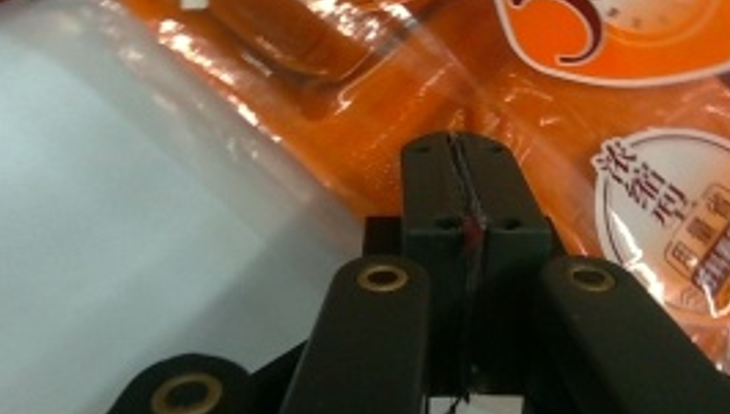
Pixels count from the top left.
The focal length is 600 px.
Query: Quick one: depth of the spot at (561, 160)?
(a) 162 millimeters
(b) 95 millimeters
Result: (b) 95 millimeters
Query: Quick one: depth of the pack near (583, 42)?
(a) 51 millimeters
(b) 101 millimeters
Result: (b) 101 millimeters
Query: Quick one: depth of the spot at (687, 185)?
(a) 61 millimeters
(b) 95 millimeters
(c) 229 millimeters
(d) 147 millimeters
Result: (b) 95 millimeters
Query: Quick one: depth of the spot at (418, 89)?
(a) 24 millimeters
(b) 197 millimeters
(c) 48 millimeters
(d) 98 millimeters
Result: (d) 98 millimeters
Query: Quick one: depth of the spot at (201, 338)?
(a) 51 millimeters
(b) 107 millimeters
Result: (b) 107 millimeters
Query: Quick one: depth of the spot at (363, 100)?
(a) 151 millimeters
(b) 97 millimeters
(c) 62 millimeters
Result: (b) 97 millimeters
